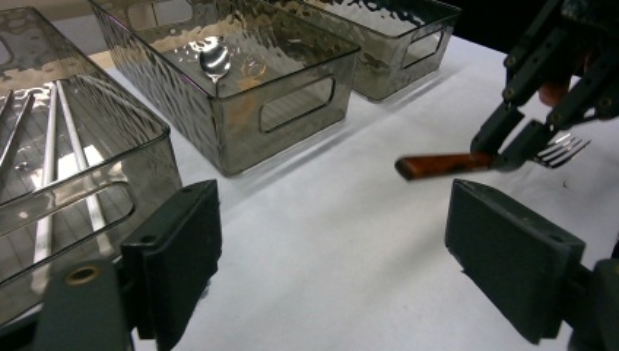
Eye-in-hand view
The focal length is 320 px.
### If I'm looking through this camera, how far away is the white counter seen at (329, 242) in meters?
0.228 metres

### Measure the straight-line distance from the spoon seen at (215, 59) to the white counter seen at (329, 242). (in meters)
0.263 metres

### As seen in the photo, which lies farther from the camera: the spoon seen at (215, 59) or the wooden-handled fork seen at (446, 165)?
the spoon

### Is pixel (174, 97) set back farther from the camera than pixel (580, 92)? Answer yes or no.
yes

### How far away from the viewer does pixel (281, 315) sit in meters?
0.189 metres

### Which has the larger depth value, pixel (349, 127) or pixel (149, 27)?
pixel (149, 27)

### From where this photo was taken, how far away is pixel (152, 144) in meters?
0.178 metres

### Please report the distance between the lens and pixel (394, 149). (in meters)
0.308 metres

